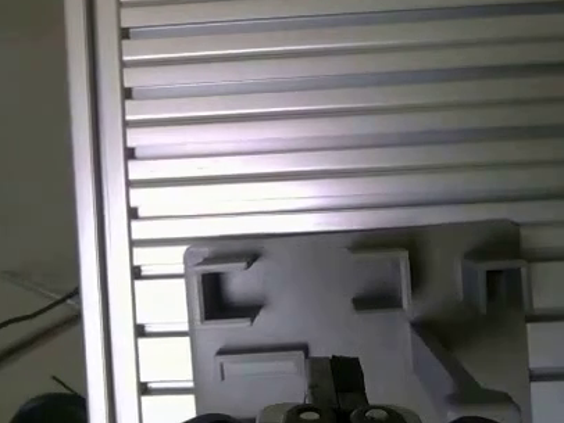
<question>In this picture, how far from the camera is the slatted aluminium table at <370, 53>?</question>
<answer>13.9 inches.</answer>
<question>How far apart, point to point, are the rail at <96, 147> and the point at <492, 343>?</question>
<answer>11.4 inches.</answer>
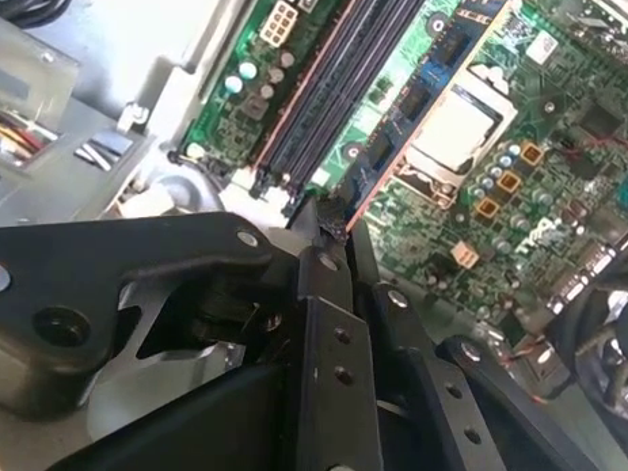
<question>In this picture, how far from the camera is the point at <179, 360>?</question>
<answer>3.9 inches.</answer>
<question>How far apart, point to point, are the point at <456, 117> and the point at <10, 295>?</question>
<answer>9.8 inches.</answer>
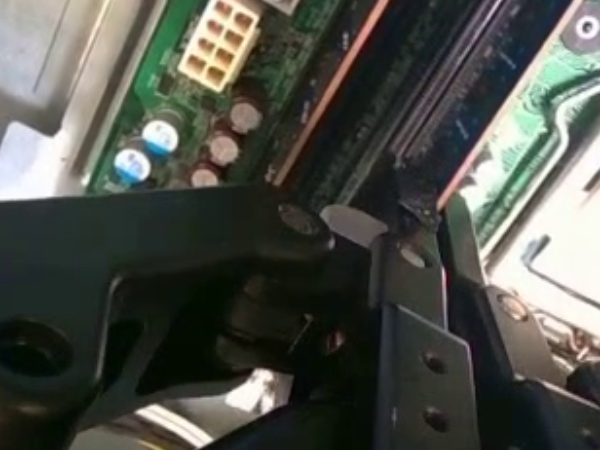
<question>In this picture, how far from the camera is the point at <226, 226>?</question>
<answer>4.1 inches.</answer>
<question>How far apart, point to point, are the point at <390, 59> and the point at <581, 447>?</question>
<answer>4.0 inches.</answer>
